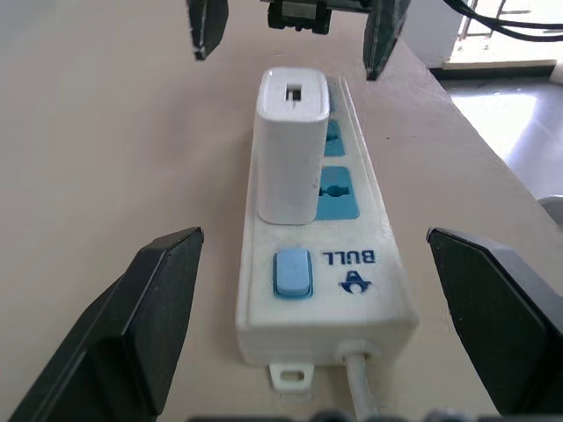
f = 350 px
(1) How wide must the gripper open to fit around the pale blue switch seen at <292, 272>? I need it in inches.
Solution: 0.5in.
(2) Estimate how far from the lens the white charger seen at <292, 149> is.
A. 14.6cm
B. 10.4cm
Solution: B.
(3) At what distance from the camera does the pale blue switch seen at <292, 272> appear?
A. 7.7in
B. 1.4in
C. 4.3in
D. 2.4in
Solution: C.
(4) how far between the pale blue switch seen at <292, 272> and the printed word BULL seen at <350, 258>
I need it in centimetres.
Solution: 2.1cm.
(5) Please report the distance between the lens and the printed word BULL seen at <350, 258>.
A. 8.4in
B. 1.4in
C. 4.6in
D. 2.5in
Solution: C.
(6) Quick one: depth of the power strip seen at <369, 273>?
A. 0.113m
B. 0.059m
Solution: A.
